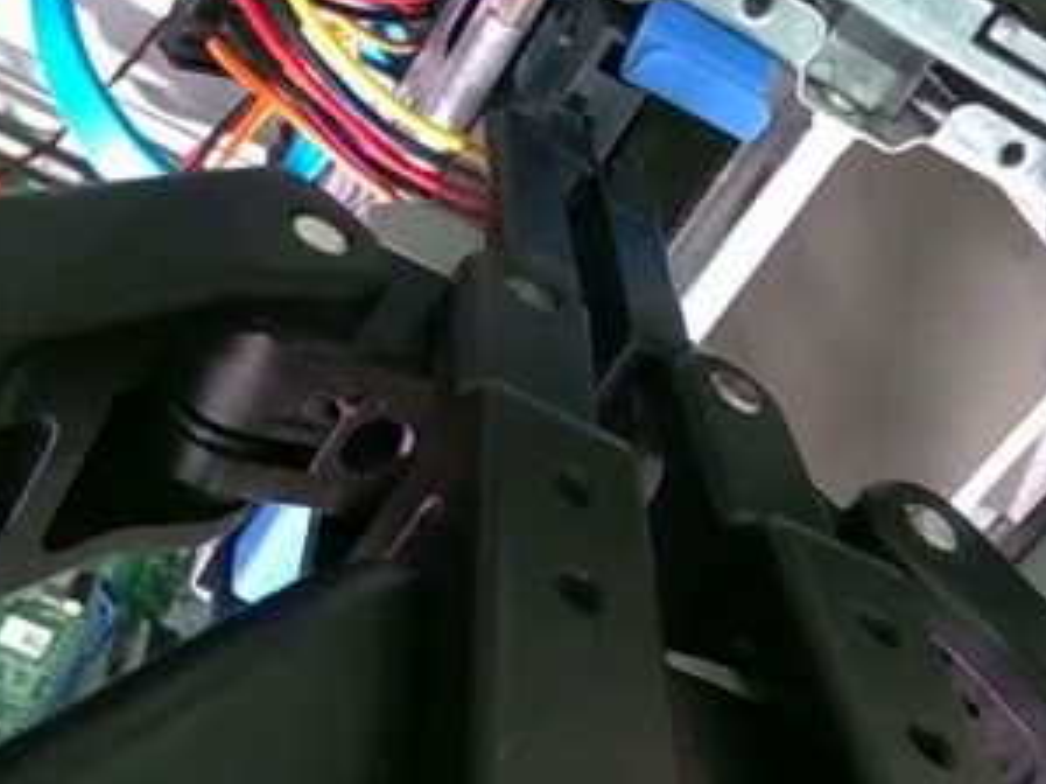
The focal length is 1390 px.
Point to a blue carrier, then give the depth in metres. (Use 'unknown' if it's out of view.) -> (x=687, y=68), 0.150 m
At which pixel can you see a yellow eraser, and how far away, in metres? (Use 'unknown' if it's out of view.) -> unknown
